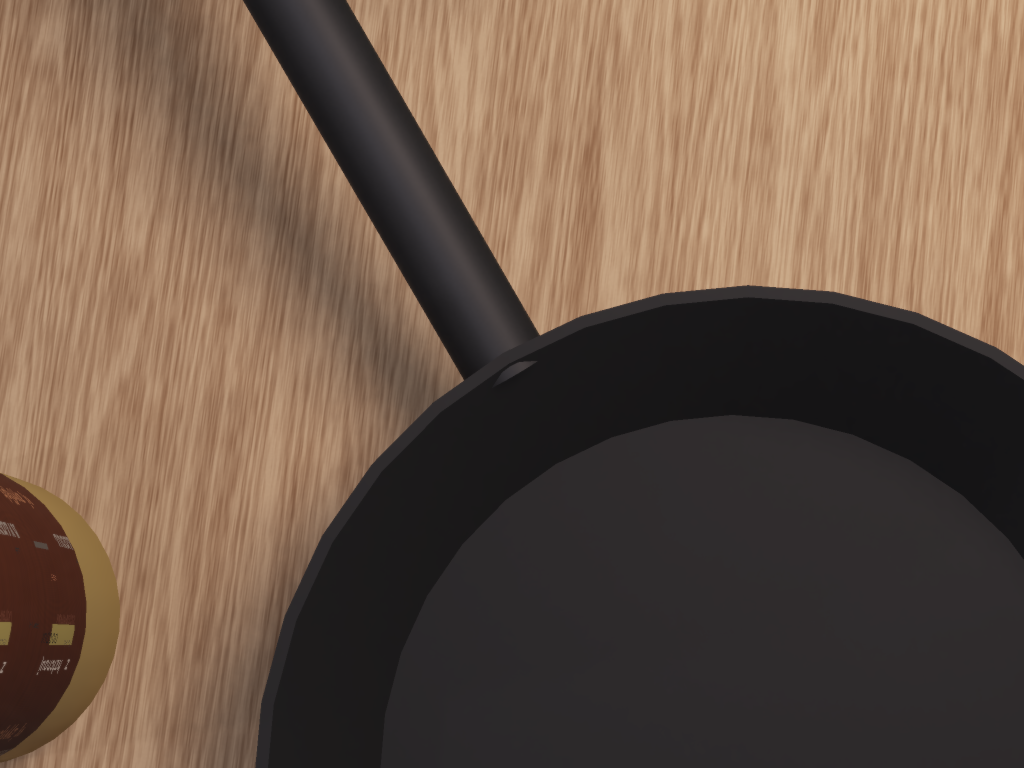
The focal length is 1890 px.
depth reading for point [818, 757] ... 49 cm
point [790, 471] camera depth ... 50 cm
depth of point [599, 622] ... 49 cm
point [506, 577] distance from lens ... 49 cm
distance camera to point [602, 595] ... 49 cm
point [715, 421] z-depth ... 50 cm
